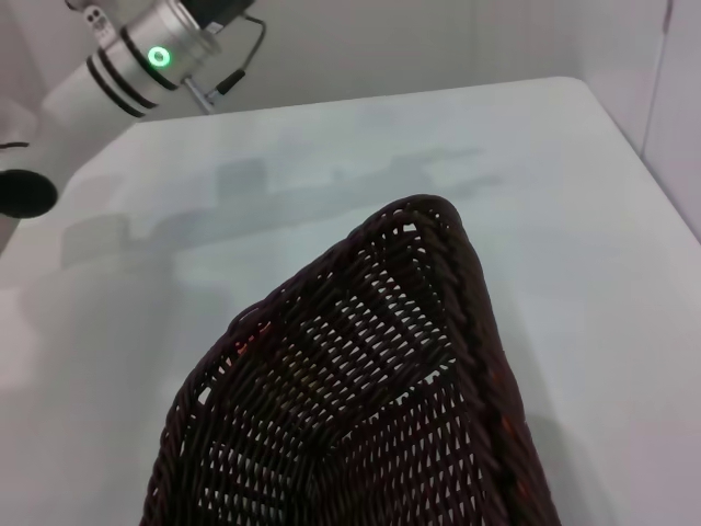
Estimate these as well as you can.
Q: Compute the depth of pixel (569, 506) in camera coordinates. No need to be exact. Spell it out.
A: thirty-nine centimetres
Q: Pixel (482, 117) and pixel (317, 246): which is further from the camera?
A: pixel (482, 117)
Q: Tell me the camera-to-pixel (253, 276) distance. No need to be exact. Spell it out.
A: fifty-six centimetres
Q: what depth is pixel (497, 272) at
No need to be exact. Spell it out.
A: fifty-four centimetres
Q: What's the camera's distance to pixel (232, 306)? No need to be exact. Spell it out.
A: fifty-four centimetres
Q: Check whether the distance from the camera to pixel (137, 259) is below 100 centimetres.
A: yes
